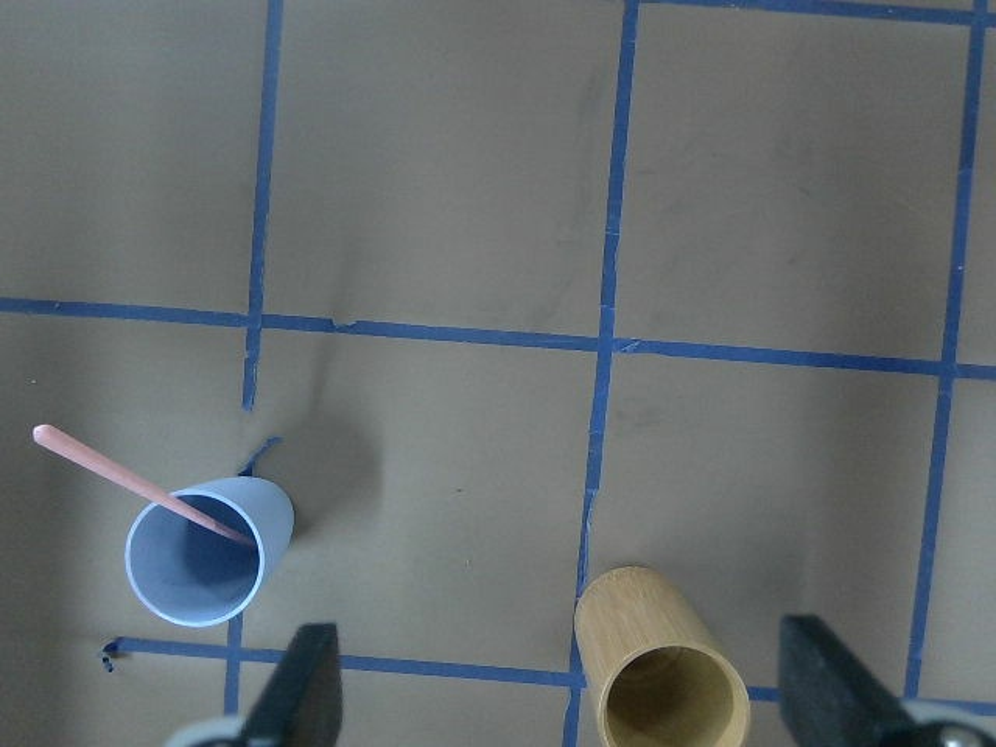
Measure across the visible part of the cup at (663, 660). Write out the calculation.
Physical size: about 7.7 cm
Endpoints: (588, 678), (718, 648)
Size in the image = sqrt((718 - 588)^2 + (678 - 648)^2) = 133 px
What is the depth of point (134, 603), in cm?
51.7
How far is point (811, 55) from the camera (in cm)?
48.7
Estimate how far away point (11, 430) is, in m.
0.512
